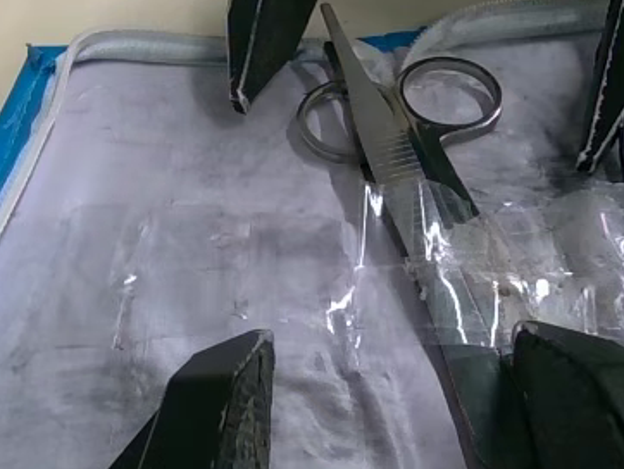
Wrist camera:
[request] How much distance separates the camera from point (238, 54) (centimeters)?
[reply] around 14.3 cm
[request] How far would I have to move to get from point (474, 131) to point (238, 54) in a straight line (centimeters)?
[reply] around 5.1 cm
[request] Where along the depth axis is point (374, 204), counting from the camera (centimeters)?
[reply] around 12.6 cm
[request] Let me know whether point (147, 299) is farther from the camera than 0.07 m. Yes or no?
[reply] yes
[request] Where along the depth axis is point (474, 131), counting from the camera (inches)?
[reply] around 5.4 in
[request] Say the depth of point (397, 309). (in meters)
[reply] around 0.110 m
